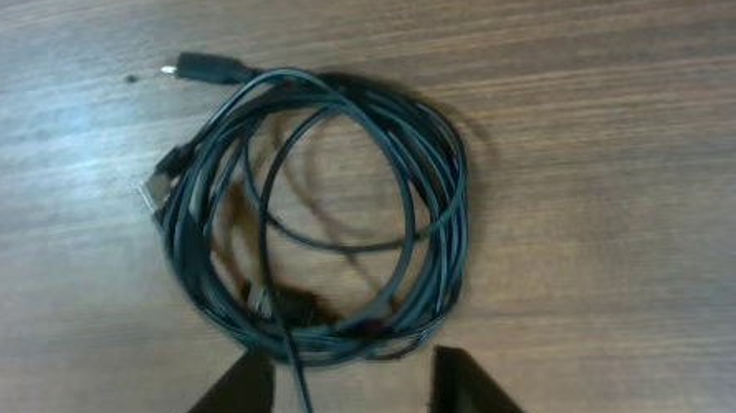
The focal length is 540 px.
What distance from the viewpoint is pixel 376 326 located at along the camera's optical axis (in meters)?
0.229

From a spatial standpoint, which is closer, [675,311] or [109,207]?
[675,311]

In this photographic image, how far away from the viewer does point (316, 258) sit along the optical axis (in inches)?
9.27

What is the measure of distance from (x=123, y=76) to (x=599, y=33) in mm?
206

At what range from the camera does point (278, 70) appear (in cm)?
21.8

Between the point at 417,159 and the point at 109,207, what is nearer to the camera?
the point at 417,159

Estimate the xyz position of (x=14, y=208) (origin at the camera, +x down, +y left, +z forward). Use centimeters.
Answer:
(0.1, 17.1, 25.5)

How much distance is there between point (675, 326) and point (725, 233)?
0.041 m

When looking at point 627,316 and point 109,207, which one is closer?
point 627,316

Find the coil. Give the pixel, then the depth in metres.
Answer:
[316, 218], 0.234 metres

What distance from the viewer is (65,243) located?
0.252 m

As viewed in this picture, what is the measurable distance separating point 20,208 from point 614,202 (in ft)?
0.880

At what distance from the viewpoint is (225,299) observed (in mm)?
227

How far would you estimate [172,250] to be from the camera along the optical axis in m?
0.224

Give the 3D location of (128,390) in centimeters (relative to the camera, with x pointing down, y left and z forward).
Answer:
(8.7, 11.3, 25.5)

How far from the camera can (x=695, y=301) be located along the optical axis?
21.5cm

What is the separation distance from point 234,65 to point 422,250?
11.4 centimetres

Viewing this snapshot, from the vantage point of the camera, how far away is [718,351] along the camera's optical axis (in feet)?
0.707
